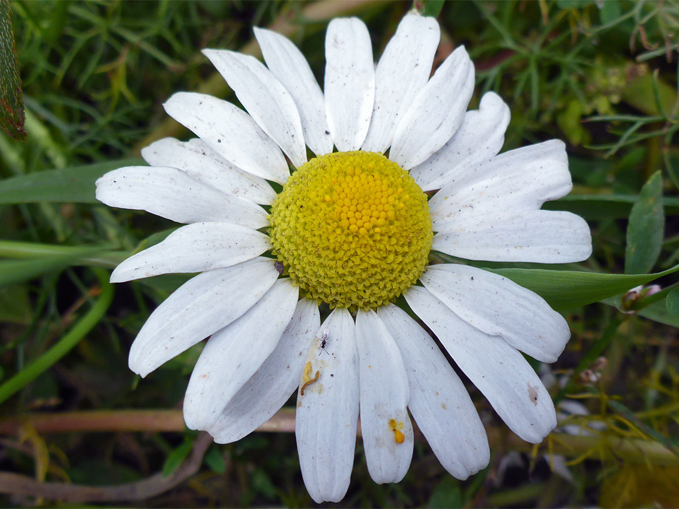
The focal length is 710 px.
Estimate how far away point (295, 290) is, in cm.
5.9
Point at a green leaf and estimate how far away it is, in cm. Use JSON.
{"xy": [645, 228], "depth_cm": 6.7}
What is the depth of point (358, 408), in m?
0.06
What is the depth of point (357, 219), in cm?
5.7
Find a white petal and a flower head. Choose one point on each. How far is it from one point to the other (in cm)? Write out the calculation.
White petal: at (329, 410), depth ≈ 5.6 cm
Flower head: at (351, 252), depth ≈ 5.7 cm
Offset in the image plane ≈ 1.3 cm
Depth offset = 5.7 - 5.6 = 0.1 cm
Total distance = √(offset in the image plane² + depth offset²) = √(1.3² + 0.1²) = 1.3 cm
